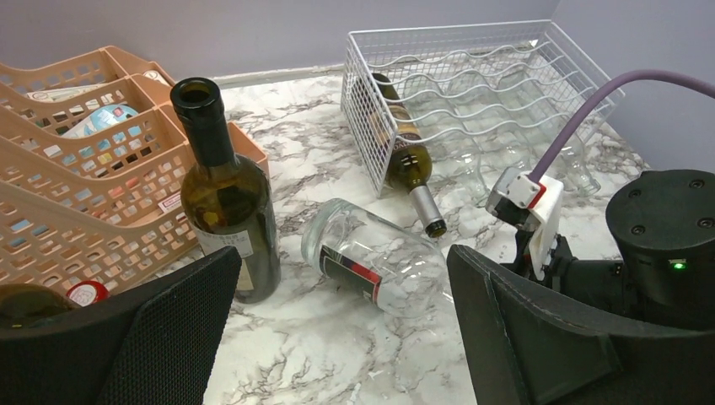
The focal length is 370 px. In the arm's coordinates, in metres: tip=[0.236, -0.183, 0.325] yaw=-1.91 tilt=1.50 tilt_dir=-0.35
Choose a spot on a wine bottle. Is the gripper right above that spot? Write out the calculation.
Wine bottle: pixel (227, 202)
Spot straight below the gripper: (316, 389)
Gap right in the image ≈ -0.081 m
Gap up in the image ≈ 0.099 m
Image right, in the arm's axes = (cos(yaw), sin(yaw)) = (cos(-1.91), sin(-1.91)) = (-0.333, -0.943)
Image up, in the arm's axes = (-sin(yaw), cos(yaw)) = (0.943, -0.333)
Move = gap right · image right + gap up · image up = -0.081 · (-0.333, -0.943) + 0.099 · (0.943, -0.333) = (0.120, 0.043) m
Target = tip + move = (0.236, -0.183) + (0.120, 0.043) = (0.356, -0.140) m
Length of the move = √(0.120² + 0.043²) = 0.127 m
Lined up (within 0.02 m)? 0.127 ≥ 0.02, so no
